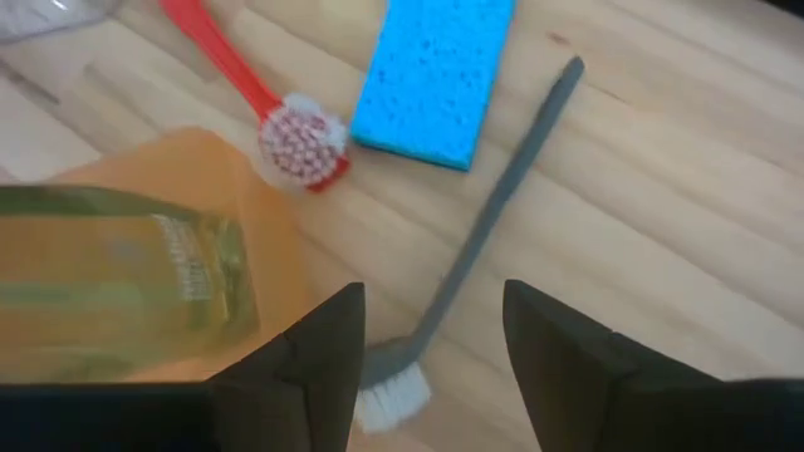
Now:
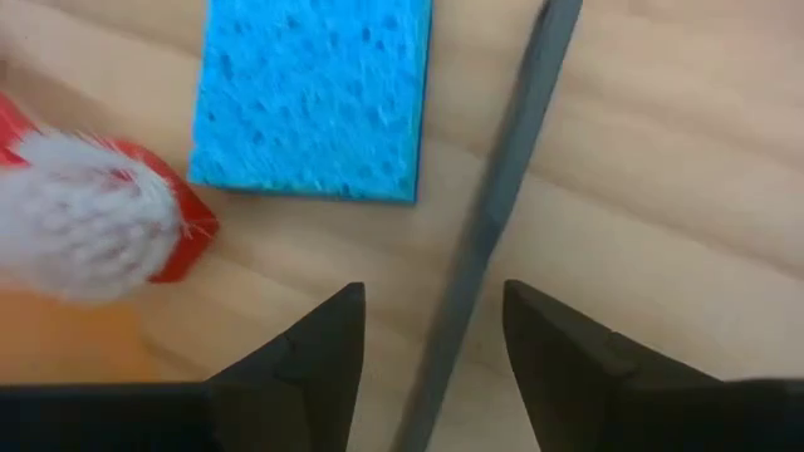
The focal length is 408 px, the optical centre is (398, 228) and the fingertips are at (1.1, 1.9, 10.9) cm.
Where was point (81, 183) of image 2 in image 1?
[306, 120]
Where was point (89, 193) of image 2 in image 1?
[309, 126]
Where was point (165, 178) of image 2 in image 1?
[344, 127]
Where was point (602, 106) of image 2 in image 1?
[579, 138]
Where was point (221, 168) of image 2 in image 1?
[369, 130]
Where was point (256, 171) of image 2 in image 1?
[389, 135]
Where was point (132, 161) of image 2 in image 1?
[331, 115]
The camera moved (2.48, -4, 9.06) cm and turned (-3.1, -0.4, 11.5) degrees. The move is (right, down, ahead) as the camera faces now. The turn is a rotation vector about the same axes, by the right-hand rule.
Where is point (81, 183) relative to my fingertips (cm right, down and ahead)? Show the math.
In image 1: (306, 120)
Lens distortion: small
With the camera's turn undone = (306, 120) rotated by (3.1, 0.4, -11.5) degrees = (285, 117)
Parallax in x = 285 - 81 = 204 px
Pixels from centre = 285 - 398 = -113 px
Depth = (focal length · move right - pixels from centre · move ahead) / parallax = (408 · 2.48 - (-113) · 9.06) / 204 = (1011.84 - (-1023.78)) / 204 = 2035.62 / 204 = 10.0 cm
Right of the camera = (x - centre x) · depth / focal length = (81 - 398) · 10.0 / 408 = -7.8 cm
Down from the camera = (y - centre y) · depth / focal length = (183 - 228) · 10.0 / 408 = -1.1 cm
Offset = (right, down, depth) - fingertips = (-7.8, -1.1, 10.0) - (1.1, 1.9, 10.9) = (-8.9, -3.0, -0.9) cm
Is that point where the fingertips would close? no
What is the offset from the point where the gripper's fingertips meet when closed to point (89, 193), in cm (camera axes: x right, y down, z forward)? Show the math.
In image 1: (309, 126)
Lens distortion: small
With the camera's turn undone = (309, 126) rotated by (3.1, 0.4, -11.5) degrees = (290, 122)
Parallax in x = 290 - 89 = 201 px
Pixels from centre = 290 - 398 = -108 px
Depth = (focal length · move right - pixels from centre · move ahead) / parallax = (408 · 2.48 - (-108) · 9.06) / 201 = (1011.84 - (-978.48)) / 201 = 1990.32 / 201 = 9.9 cm
Right of the camera = (x - centre x) · depth / focal length = (89 - 398) · 9.9 / 408 = -7.5 cm
Down from the camera = (y - centre y) · depth / focal length = (193 - 228) · 9.9 / 408 = -0.8 cm
Offset = (right, down, depth) - fingertips = (-7.5, -0.8, 9.9) - (1.1, 1.9, 10.9) = (-8.6, -2.7, -1.0) cm
Is that point where the fingertips would close? no
